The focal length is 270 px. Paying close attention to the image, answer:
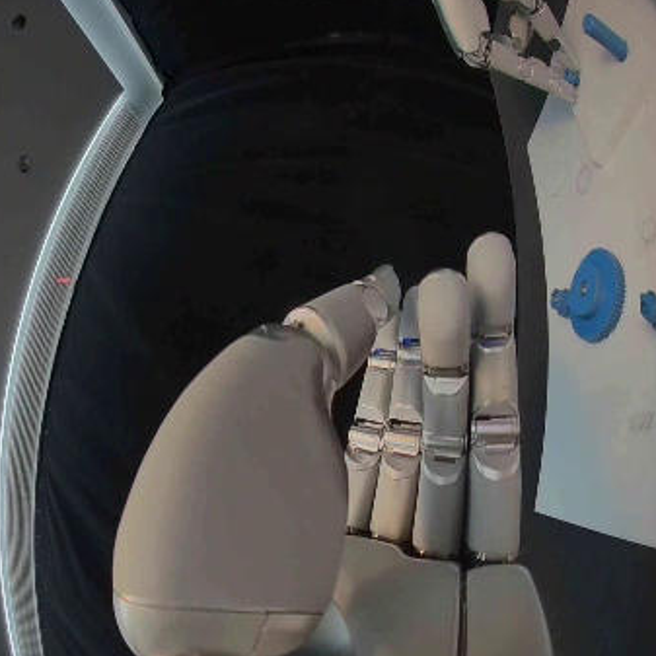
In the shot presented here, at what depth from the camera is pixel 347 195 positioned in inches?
31.03

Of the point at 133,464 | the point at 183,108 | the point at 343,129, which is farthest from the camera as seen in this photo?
the point at 183,108

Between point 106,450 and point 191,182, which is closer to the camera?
point 106,450

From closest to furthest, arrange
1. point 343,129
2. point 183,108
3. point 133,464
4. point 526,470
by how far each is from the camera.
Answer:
point 526,470 < point 133,464 < point 343,129 < point 183,108

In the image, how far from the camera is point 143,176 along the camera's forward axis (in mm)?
1103

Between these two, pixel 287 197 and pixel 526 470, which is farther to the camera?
pixel 287 197

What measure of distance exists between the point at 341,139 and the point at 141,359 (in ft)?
3.034

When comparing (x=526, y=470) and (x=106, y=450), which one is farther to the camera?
(x=106, y=450)

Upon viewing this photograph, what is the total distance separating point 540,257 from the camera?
0.831ft

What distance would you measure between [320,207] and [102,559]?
1.275 meters

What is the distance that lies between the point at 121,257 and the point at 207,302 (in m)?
0.596

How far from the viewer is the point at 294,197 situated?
2.693ft

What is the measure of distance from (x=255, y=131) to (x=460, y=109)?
797 millimetres

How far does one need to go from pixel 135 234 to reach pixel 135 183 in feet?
1.137

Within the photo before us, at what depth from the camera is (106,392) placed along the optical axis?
767 mm

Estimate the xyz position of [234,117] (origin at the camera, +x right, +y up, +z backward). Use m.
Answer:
(-0.409, 0.781, -1.040)

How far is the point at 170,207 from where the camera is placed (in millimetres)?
953

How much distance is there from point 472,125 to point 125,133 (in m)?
1.837

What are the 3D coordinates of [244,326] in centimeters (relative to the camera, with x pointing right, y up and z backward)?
(-23.5, 0.9, -72.4)

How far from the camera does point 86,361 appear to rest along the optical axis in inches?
33.03

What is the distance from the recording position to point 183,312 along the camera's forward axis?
78.1 centimetres

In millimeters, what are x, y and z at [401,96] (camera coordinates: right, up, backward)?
(287, 735, -887)

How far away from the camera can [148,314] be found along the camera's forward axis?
0.814m
